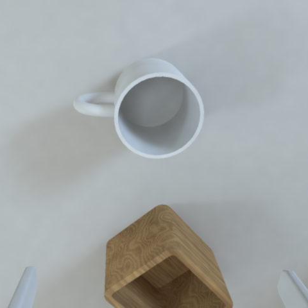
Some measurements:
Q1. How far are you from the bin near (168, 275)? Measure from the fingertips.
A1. Approx. 33.6 cm

